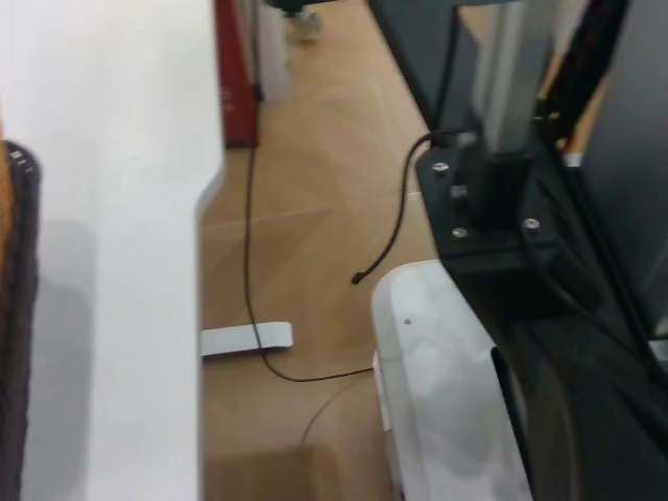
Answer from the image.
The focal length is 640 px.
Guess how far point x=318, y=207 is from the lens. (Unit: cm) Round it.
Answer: 162 cm.
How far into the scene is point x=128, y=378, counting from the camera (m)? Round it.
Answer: Estimated at 0.46 m.
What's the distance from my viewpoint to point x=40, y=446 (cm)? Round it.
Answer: Roughly 42 cm.
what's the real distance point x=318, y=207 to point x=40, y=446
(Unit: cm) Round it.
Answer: My estimate is 123 cm.
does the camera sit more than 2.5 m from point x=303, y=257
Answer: no
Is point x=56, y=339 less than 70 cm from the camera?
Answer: yes
